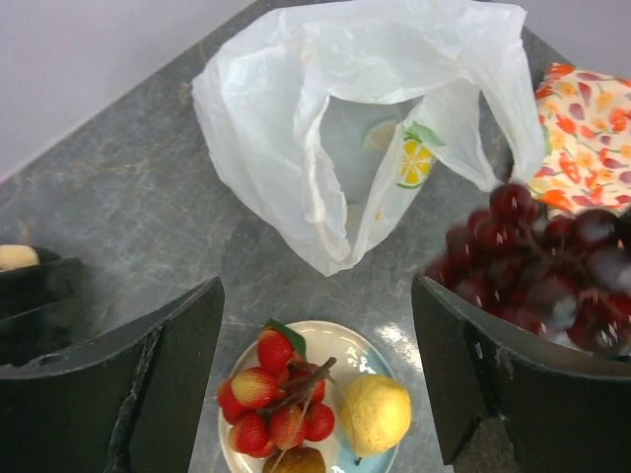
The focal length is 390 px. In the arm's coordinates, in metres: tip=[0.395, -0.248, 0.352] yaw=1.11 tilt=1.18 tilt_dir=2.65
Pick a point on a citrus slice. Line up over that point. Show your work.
Citrus slice: pixel (417, 158)
Where the gripper would land: (303, 335)
Gap right in the picture ≈ 0.132 m
Gap up in the picture ≈ 0.200 m
Picture right, in the arm's axes = (cos(yaw), sin(yaw)) = (cos(1.11), sin(1.11)) = (0.445, 0.896)
Picture up, in the arm's axes = (-sin(yaw), cos(yaw)) = (-0.896, 0.445)
Move = gap right * picture right + gap up * picture up = 0.132 * (0.445, 0.896) + 0.200 * (-0.896, 0.445) = (-0.120, 0.207) m
New position = tip + move = (0.395, -0.248) + (-0.120, 0.207) = (0.275, -0.041) m
Distance to move = sqrt((-0.120)^2 + 0.207^2) = 0.239 m
Lined up before moving (within 0.02 m)? 0.239 >= 0.02, so no
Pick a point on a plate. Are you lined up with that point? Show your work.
Plate: pixel (327, 339)
Where the gripper would land: (303, 335)
Gap right in the picture ≈ 0.029 m
Gap up in the picture ≈ -0.005 m
Picture right, in the arm's axes = (cos(yaw), sin(yaw)) = (cos(1.11), sin(1.11)) = (0.445, 0.896)
Picture up, in the arm's axes = (-sin(yaw), cos(yaw)) = (-0.896, 0.445)
Move = gap right * picture right + gap up * picture up = 0.029 * (0.445, 0.896) + (-0.005) * (-0.896, 0.445) = (0.017, 0.024) m
New position = tip + move = (0.395, -0.248) + (0.017, 0.024) = (0.412, -0.224) m
Distance to move = sqrt(0.017^2 + 0.024^2) = 0.029 m
Lined up (within 0.02 m)? 0.029 >= 0.02, so no
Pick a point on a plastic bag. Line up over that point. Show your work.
Plastic bag: pixel (316, 98)
Where the gripper would land: (303, 335)
Gap right in the picture ≈ 0.007 m
Gap up in the picture ≈ 0.199 m
Picture right, in the arm's axes = (cos(yaw), sin(yaw)) = (cos(1.11), sin(1.11)) = (0.445, 0.896)
Picture up, in the arm's axes = (-sin(yaw), cos(yaw)) = (-0.896, 0.445)
Move = gap right * picture right + gap up * picture up = 0.007 * (0.445, 0.896) + 0.199 * (-0.896, 0.445) = (-0.175, 0.095) m
New position = tip + move = (0.395, -0.248) + (-0.175, 0.095) = (0.220, -0.153) m
Distance to move = sqrt((-0.175)^2 + 0.095^2) = 0.199 m
Lined up before moving (within 0.02 m)? 0.199 >= 0.02, so no
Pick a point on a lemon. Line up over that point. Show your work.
Lemon: pixel (378, 411)
Where the gripper would land: (303, 335)
Gap right in the picture ≈ 0.073 m
Gap up in the picture ≈ -0.078 m
Picture right, in the arm's axes = (cos(yaw), sin(yaw)) = (cos(1.11), sin(1.11)) = (0.445, 0.896)
Picture up, in the arm's axes = (-sin(yaw), cos(yaw)) = (-0.896, 0.445)
Move = gap right * picture right + gap up * picture up = 0.073 * (0.445, 0.896) + (-0.078) * (-0.896, 0.445) = (0.102, 0.031) m
New position = tip + move = (0.395, -0.248) + (0.102, 0.031) = (0.497, -0.217) m
Distance to move = sqrt(0.102^2 + 0.031^2) = 0.107 m
Lined up before moving (within 0.02 m)? 0.107 >= 0.02, so no
